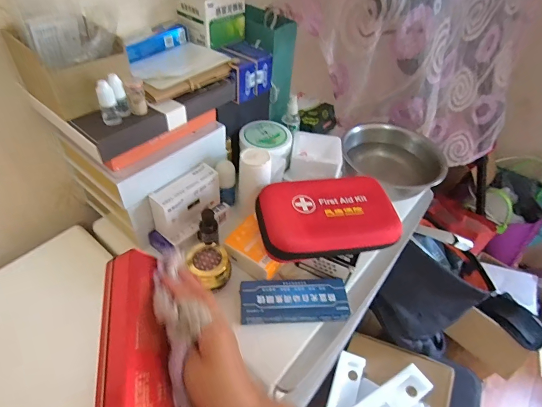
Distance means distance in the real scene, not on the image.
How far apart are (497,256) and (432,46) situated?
1.150 metres

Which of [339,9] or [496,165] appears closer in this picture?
[339,9]

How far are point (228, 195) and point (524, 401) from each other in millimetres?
1519

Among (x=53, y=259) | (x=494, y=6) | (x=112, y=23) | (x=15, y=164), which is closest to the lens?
(x=112, y=23)

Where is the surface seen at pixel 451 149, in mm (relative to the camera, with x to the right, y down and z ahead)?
(487, -144, 916)

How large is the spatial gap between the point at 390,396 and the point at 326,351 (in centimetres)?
22.3

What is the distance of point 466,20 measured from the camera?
694 millimetres

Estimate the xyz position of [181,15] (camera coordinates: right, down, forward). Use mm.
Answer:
(-148, -309, 560)

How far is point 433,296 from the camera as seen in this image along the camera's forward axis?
41.27 inches

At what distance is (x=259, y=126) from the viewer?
2.080 ft

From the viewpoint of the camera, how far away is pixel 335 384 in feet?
3.650

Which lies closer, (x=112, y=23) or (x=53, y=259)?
(x=112, y=23)

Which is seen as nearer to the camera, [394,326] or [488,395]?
[394,326]

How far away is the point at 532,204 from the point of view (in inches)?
57.14

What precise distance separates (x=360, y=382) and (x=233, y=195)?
82.6 centimetres

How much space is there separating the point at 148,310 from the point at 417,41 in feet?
1.905

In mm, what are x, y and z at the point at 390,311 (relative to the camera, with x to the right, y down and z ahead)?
(387, 351, 1099)

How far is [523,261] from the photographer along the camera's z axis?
168.7cm

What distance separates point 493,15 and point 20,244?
1.039 meters

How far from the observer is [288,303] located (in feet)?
1.577

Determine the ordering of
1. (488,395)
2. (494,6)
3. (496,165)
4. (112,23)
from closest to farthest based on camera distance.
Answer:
(112,23), (494,6), (488,395), (496,165)

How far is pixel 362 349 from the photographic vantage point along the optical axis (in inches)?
44.77

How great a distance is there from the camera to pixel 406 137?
715 millimetres
